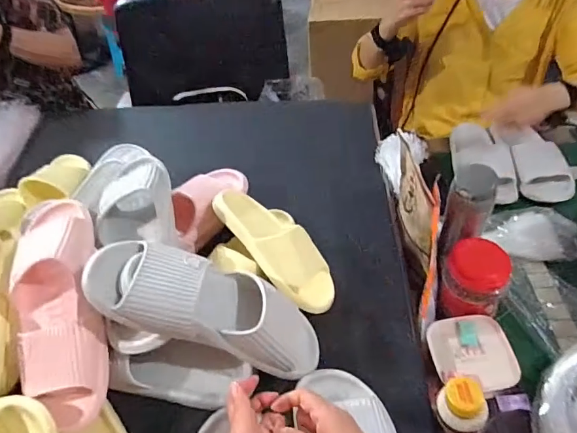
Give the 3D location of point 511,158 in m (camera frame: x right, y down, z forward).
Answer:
(0.465, -0.121, 0.892)

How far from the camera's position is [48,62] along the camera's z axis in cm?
117.5

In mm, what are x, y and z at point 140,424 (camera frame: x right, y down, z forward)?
(-192, 269, 555)

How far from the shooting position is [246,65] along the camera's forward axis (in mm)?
1249

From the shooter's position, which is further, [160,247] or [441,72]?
[441,72]

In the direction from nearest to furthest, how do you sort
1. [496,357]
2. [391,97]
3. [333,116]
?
1. [496,357]
2. [333,116]
3. [391,97]

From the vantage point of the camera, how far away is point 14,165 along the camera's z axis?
962 mm

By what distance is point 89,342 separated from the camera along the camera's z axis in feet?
1.718

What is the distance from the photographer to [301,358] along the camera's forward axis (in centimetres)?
57.8

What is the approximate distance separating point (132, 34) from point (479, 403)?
1.243 metres

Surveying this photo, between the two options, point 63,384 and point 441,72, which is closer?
point 63,384

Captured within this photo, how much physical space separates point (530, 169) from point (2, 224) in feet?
3.339

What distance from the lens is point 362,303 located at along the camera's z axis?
0.642 m

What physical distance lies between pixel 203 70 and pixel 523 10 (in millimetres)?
839

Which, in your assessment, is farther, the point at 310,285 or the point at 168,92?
the point at 168,92

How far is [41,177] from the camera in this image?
806 mm

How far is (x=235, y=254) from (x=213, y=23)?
83.3 cm

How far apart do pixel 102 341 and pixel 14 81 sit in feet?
3.170

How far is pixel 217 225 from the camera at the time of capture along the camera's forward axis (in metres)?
0.704

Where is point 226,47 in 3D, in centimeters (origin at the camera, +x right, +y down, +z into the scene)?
(-18.0, -48.8, 123.7)

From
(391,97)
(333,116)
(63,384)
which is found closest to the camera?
(63,384)

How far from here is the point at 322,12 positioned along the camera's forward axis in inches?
83.49

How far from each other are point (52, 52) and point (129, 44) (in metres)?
0.207
